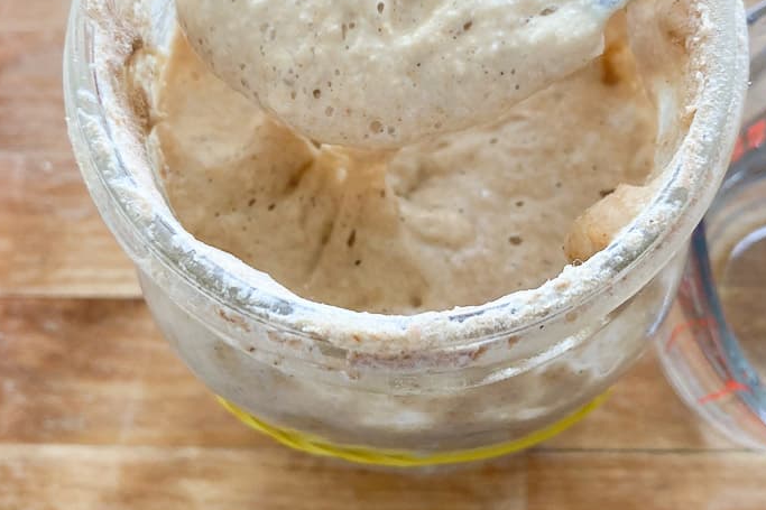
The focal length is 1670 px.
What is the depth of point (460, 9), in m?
0.254
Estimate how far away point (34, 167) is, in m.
0.322
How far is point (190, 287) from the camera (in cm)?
24.7
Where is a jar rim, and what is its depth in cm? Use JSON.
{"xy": [395, 330], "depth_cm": 23.9}
